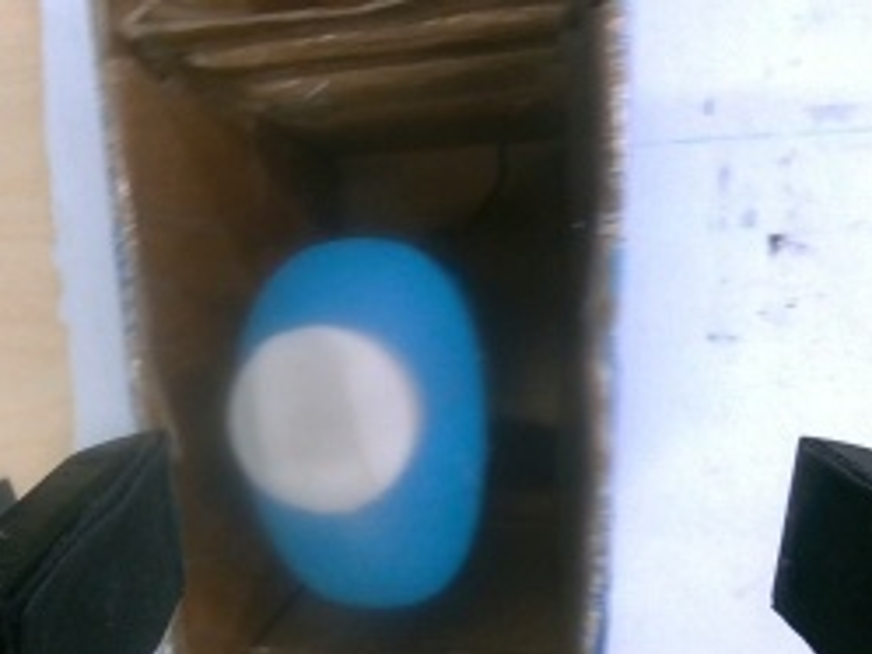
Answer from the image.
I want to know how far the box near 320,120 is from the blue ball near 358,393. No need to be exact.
15 cm

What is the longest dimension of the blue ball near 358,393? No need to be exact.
7 cm

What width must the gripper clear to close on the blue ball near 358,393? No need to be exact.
5 cm

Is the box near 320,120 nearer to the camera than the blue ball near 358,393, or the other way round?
the blue ball

